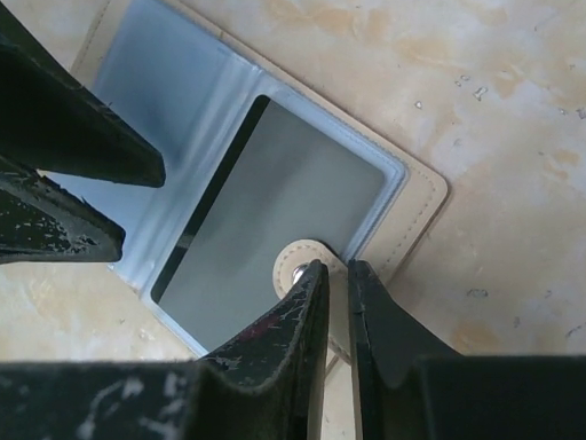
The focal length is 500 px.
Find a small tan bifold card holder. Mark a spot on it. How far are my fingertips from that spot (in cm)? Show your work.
Where the fingertips would meet: at (340, 270), depth ≈ 14.9 cm
Small tan bifold card holder: at (287, 180), depth ≈ 16.7 cm
Forward = object depth − fingertip depth = 16.7 − 14.9 = 1.8 cm
Right of the fingertips ≈ -1.8 cm
Down from the fingertips ≈ -2.8 cm
Straight-line distance = √(forward² + right² + down²) = √(1.8² + (-1.8)² + (-2.8)²) = 3.8 cm
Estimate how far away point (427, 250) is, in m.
0.151
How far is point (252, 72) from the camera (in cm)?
17.5
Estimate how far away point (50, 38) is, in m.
0.223
